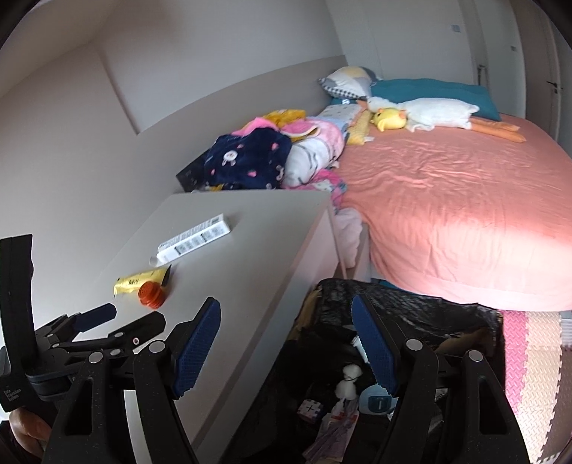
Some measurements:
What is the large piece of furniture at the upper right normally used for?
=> It is a bed, used for sleeping and resting.
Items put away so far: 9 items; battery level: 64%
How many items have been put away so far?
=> 9 items
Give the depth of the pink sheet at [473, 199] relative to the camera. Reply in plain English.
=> The depth is 620 mm.
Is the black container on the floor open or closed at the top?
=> It is open at the top, so the things inside can be seen.
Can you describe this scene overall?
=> This is a bedroom seen from a camera behind black gripper jaws, with a grey tabletop on the left holding a few small items. An open black container with assorted things inside sits on the floor, and behind it is a bed with pillows and a pile of bedding or clothes.
